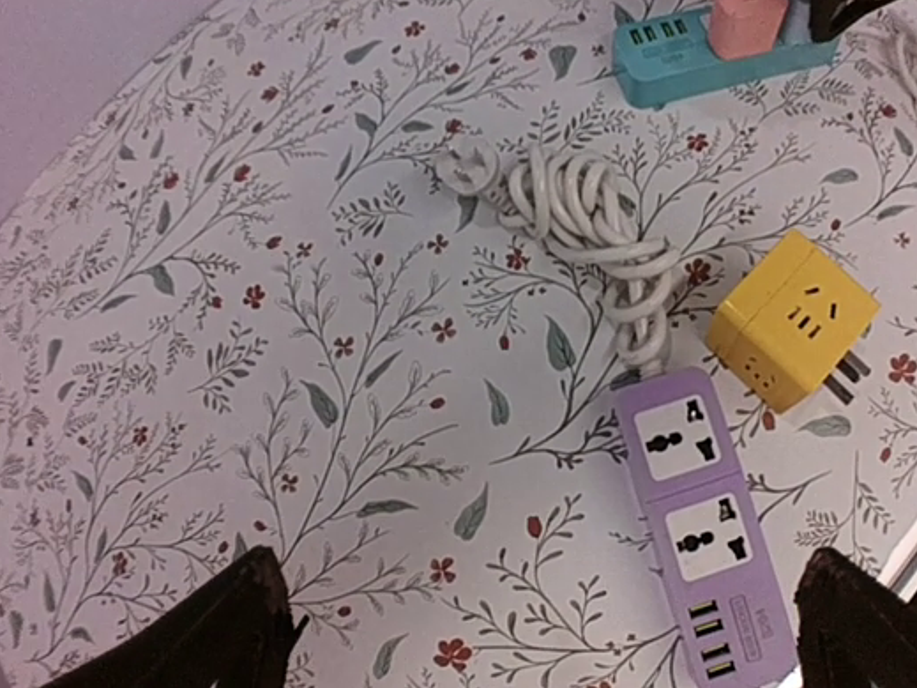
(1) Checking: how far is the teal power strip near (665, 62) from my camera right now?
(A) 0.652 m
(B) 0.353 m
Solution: B
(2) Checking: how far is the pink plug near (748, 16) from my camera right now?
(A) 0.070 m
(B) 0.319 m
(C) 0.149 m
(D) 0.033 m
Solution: B
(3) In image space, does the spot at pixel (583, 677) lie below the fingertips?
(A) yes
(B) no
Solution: A
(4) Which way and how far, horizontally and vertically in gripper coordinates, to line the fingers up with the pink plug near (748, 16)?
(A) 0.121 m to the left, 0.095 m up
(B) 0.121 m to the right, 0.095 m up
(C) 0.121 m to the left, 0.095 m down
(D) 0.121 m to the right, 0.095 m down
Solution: B
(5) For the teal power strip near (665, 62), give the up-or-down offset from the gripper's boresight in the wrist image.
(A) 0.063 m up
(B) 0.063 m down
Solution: A
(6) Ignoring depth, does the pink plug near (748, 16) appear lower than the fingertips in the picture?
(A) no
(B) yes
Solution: A
